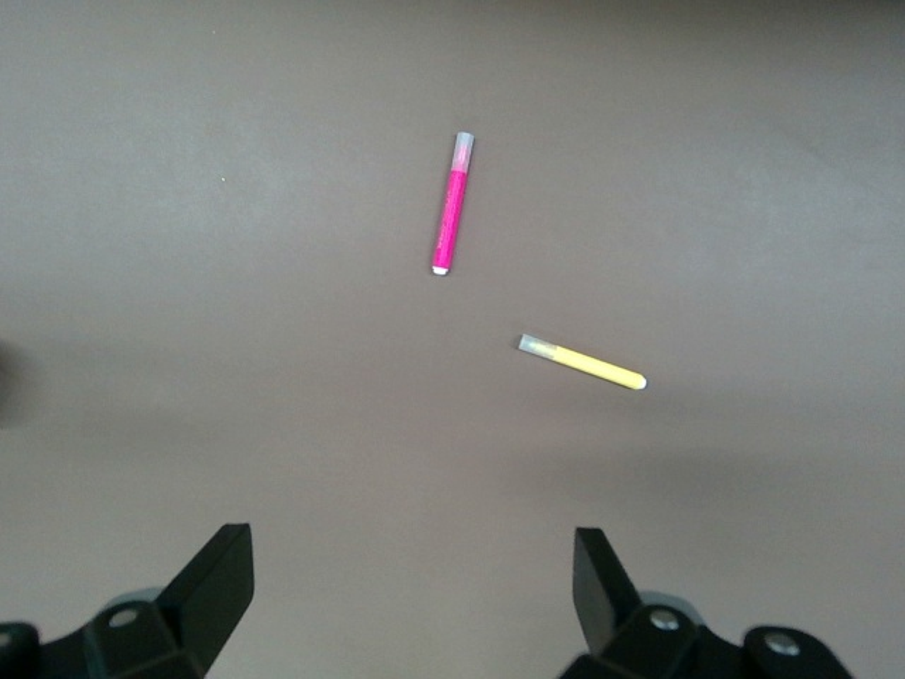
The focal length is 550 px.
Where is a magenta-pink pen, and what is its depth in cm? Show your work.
Position in the image: (457, 183)
Endpoints: (439, 275), (467, 133)
Span in pixels = √((467 - 439)² + (275 - 133)²) = 145 px
True span ≈ 13.5 cm
Depth = focal length × true span / span in pixels = 550 × 13.5 / 145 = 51.2 cm
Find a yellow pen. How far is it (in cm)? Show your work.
Position in the image: (532, 345)
Endpoints: (521, 341), (645, 385)
Span in pixels = √((645 - 521)² + (385 - 341)²) = 132 px
True span ≈ 13.3 cm
Depth = focal length × true span / span in pixels = 550 × 13.3 / 132 = 55.4 cm
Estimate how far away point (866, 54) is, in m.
0.515
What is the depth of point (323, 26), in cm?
50.5
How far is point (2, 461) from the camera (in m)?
0.559
